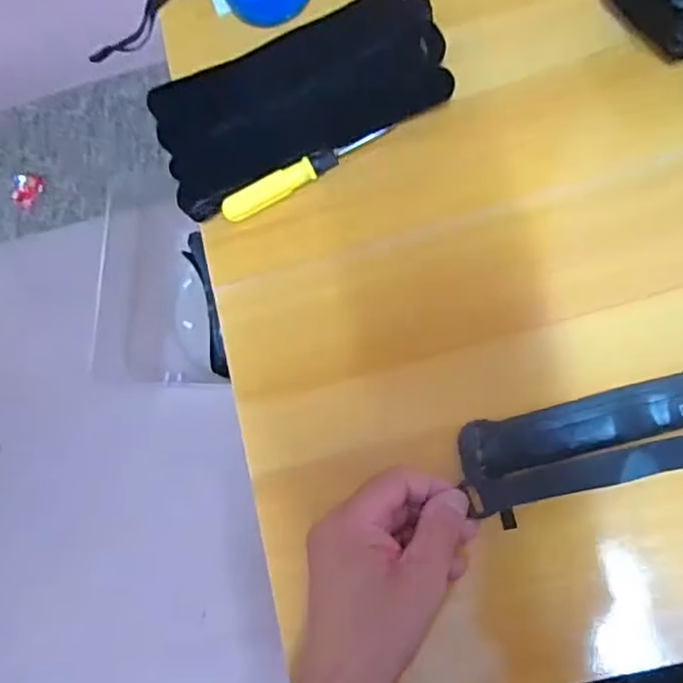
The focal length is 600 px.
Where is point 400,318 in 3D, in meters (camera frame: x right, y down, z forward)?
(0.042, -0.014, 0.410)

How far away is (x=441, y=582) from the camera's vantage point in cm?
29.7

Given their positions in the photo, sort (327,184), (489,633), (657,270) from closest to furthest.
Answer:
(657,270)
(327,184)
(489,633)

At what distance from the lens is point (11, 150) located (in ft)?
3.865

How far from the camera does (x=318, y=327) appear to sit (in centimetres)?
41.1

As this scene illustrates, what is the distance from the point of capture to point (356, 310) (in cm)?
41.3

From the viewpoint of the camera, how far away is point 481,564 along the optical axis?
601mm

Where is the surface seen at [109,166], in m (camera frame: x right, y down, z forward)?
(-0.375, -0.282, 1.114)

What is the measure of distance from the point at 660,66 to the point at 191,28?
33.2cm

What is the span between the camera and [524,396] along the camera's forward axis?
0.393 meters

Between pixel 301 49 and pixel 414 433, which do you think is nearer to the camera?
pixel 414 433

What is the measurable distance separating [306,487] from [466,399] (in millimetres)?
120

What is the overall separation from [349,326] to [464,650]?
384mm

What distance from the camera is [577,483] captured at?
12.97 inches

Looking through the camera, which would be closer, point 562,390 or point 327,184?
point 562,390

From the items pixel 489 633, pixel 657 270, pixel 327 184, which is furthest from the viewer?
pixel 489 633

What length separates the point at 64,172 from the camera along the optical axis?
3.726 feet

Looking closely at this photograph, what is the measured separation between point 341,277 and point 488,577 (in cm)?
37.1

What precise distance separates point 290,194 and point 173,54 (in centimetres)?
15.2

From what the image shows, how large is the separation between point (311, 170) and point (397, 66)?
0.314ft

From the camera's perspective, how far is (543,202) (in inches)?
15.57

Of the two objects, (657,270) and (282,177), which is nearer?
(657,270)

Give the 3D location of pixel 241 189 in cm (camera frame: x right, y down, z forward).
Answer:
(-6.3, -9.9, 43.5)
